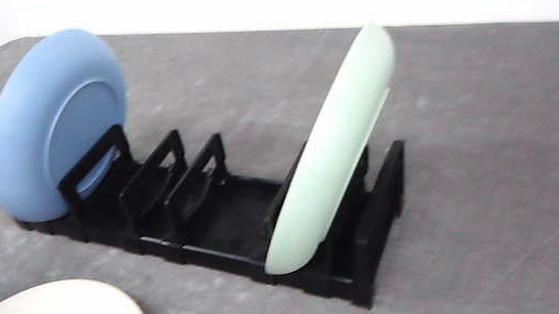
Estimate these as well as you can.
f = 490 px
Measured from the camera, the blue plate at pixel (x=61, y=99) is 41.9 centimetres away.
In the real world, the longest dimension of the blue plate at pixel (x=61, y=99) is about 17.5 centimetres.
